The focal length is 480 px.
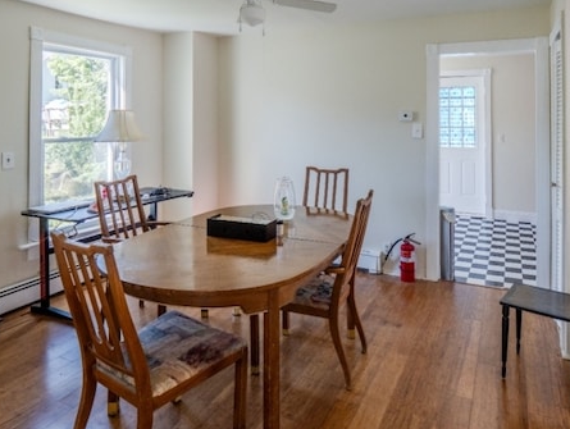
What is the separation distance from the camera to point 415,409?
2.37 m

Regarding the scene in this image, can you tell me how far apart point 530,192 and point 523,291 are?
4571mm

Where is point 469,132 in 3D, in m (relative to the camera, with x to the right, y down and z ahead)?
(2.66, -1.19, 7.17)

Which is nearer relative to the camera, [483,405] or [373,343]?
[483,405]

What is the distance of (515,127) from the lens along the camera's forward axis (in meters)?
6.83

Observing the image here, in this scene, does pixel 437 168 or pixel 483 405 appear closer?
pixel 483 405

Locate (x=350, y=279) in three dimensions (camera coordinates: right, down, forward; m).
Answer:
(0.36, 0.37, 2.71)

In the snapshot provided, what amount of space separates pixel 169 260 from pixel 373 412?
1223 millimetres

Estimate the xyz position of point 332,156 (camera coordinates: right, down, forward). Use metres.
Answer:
(0.46, -0.56, 4.76)

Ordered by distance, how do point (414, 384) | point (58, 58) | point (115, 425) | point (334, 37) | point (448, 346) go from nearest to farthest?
point (115, 425) < point (414, 384) < point (448, 346) < point (58, 58) < point (334, 37)

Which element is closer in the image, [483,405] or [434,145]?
[483,405]

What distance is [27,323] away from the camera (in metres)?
3.29

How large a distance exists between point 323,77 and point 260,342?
2785mm

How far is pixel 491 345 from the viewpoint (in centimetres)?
311

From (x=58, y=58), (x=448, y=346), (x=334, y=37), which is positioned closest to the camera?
(x=448, y=346)

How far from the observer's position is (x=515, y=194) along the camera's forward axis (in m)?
6.92

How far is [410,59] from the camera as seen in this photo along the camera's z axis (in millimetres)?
4376

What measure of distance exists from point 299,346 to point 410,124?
239 centimetres

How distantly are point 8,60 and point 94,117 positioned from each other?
936mm

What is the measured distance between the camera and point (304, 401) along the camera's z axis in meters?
2.41

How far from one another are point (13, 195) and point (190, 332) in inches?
89.4

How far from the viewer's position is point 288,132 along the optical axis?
4932 millimetres

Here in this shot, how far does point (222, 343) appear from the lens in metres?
2.01
